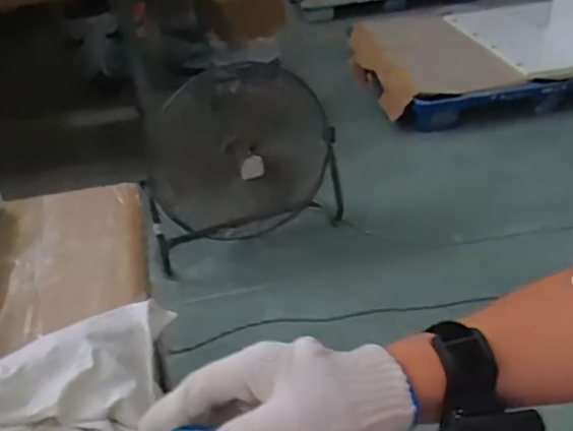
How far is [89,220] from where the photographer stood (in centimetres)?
71.7

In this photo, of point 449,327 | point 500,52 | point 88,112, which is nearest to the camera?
point 449,327

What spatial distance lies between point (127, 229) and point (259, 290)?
100.4 centimetres

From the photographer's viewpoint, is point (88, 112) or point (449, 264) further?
point (88, 112)

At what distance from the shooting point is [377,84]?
2531 millimetres

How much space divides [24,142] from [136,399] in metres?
1.757

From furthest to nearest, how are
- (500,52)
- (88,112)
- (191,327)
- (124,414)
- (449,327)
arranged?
(500,52), (88,112), (191,327), (124,414), (449,327)

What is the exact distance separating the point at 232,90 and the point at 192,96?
0.424 ft

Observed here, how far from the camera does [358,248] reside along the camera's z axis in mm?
1838

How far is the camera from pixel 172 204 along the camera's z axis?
1.812 metres

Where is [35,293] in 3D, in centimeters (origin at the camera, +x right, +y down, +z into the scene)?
(-25.7, 7.9, 61.5)

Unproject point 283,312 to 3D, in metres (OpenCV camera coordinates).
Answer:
(-0.007, 0.266, 1.653)

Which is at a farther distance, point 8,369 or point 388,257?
point 388,257

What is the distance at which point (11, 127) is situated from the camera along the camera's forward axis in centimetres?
197.4

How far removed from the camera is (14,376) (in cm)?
47.3

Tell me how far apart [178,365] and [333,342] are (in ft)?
1.460

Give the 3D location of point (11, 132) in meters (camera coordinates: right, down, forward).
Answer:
(-0.905, -0.273, 1.986)

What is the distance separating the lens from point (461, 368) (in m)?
0.375

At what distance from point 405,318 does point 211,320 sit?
0.525m

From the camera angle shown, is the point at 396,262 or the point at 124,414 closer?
the point at 124,414

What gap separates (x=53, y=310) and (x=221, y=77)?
3.981 ft

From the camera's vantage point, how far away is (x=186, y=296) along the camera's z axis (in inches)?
65.44

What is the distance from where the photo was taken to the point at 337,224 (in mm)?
1867
